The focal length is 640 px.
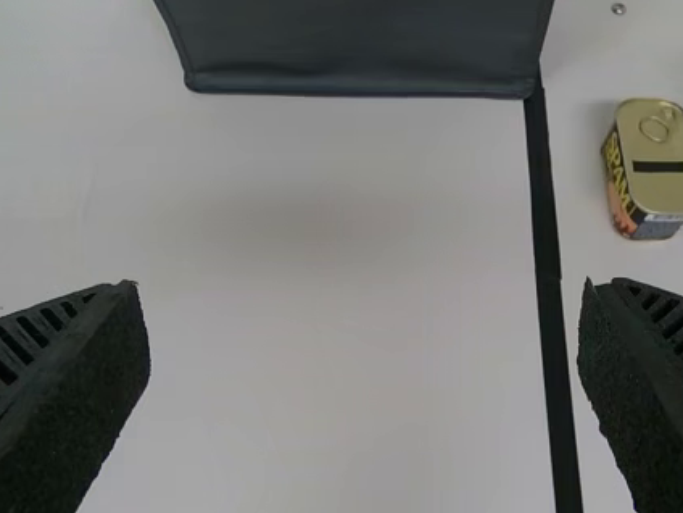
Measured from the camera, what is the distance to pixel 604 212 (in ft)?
1.580

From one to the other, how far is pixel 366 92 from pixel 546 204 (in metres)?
0.179

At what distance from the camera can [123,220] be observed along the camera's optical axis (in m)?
0.515

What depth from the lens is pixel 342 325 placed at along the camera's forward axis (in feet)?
1.512

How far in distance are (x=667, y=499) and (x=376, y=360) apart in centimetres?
37.5

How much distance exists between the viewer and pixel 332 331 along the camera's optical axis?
0.460 metres

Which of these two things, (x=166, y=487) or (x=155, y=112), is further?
(x=155, y=112)

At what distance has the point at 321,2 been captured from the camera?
1.532 ft

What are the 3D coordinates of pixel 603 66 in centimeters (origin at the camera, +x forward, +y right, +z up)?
(54.3, 23.3, 16.9)

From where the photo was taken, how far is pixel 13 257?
1.668 feet

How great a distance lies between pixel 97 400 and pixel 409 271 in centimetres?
38.6

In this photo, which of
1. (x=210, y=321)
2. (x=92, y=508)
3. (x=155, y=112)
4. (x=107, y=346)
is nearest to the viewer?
(x=107, y=346)

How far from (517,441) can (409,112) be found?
11.09 inches

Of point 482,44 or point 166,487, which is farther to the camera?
point 482,44

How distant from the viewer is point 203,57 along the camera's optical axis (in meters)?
0.533

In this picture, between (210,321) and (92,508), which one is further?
(210,321)

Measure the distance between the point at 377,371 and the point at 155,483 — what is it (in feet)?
0.533

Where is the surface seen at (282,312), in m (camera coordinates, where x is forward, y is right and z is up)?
(0.469, -0.042, -0.041)

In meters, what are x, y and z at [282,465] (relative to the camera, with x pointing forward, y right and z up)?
(0.423, -0.038, -0.138)

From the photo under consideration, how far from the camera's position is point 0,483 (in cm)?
7.5

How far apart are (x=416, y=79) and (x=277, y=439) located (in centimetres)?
30.9

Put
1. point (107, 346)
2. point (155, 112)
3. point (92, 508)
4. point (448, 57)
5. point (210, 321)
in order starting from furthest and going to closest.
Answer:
1. point (155, 112)
2. point (448, 57)
3. point (210, 321)
4. point (92, 508)
5. point (107, 346)

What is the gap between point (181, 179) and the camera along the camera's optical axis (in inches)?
20.70
